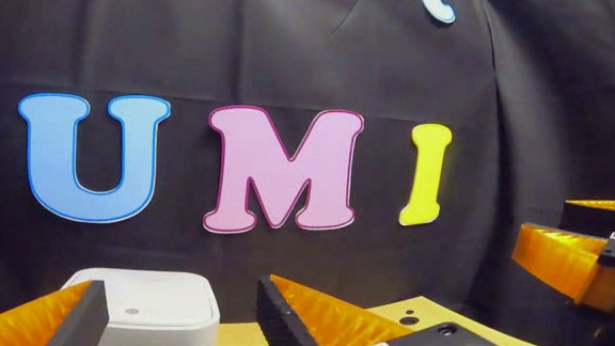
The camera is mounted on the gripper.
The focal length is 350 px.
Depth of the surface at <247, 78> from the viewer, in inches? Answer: It's roughly 28 in from the lens.
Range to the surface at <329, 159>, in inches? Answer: Maybe 31 in.
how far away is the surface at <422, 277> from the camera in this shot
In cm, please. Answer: Maybe 101 cm.
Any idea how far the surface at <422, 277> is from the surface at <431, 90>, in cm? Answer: Roughly 62 cm in a straight line.
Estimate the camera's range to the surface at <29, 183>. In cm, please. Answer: Somewhere near 55 cm.
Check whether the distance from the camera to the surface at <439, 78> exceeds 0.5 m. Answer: Yes.
